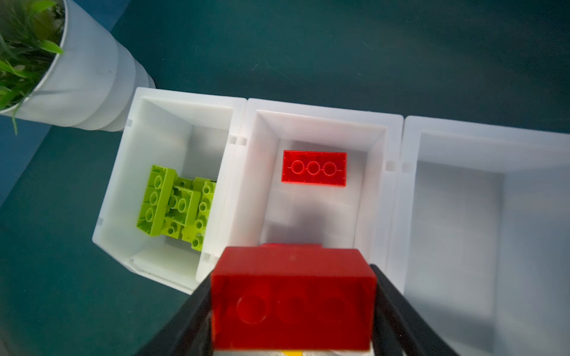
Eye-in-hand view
(1) Is the separation between the red plastic brick seen at (294,294) and the tool tip below 3.4 cm?
A) No
B) Yes
Solution: B
